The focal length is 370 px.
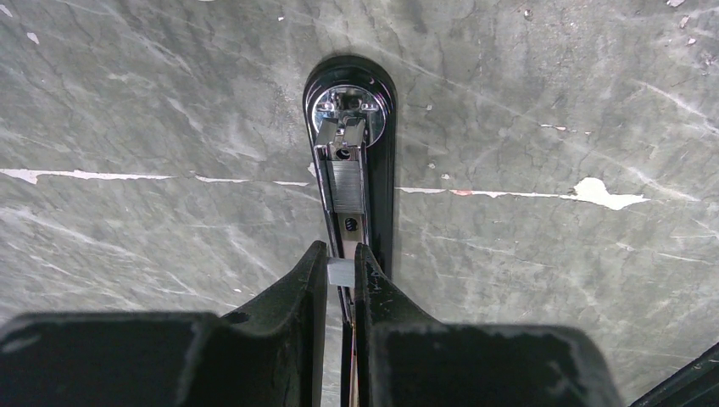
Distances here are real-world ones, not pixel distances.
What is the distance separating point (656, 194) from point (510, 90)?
89 mm

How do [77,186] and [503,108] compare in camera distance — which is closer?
[503,108]

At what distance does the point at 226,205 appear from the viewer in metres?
0.20

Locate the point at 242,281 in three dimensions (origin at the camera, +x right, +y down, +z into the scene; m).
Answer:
(-0.078, 0.051, 0.246)

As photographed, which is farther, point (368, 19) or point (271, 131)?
point (271, 131)

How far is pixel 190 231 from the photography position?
21.6 cm

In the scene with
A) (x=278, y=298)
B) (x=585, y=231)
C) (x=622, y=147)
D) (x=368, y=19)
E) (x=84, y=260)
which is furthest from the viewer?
(x=84, y=260)

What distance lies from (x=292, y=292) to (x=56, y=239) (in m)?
0.23

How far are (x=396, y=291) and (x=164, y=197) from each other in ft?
0.52

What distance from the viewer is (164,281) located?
0.26m

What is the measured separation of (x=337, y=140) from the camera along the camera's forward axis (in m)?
0.14

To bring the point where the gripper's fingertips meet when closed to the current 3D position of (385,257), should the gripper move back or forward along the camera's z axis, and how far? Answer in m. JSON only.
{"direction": "forward", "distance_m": 0.052}

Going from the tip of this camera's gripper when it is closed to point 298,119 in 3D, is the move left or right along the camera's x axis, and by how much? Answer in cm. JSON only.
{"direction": "left", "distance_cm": 2.0}

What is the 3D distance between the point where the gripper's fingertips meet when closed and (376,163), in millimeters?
38

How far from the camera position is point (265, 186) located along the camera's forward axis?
0.18 metres

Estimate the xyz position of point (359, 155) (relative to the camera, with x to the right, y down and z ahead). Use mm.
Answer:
(1, -20, 144)

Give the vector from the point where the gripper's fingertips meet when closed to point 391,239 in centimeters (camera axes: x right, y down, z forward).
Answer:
(2.3, 0.0, 4.5)

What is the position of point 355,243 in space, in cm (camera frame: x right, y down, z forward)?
(-0.1, 1.9, 18.2)

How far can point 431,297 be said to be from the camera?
0.24 m

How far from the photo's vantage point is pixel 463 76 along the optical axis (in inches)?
5.33

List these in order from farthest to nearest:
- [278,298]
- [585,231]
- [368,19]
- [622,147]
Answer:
[585,231]
[622,147]
[368,19]
[278,298]

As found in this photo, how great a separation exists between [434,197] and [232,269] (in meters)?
0.14

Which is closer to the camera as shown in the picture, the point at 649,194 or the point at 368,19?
the point at 368,19

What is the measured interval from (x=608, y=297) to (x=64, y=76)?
0.990ft

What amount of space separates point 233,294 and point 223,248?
0.05 metres

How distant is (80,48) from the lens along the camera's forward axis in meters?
0.14

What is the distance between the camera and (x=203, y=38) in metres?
0.14
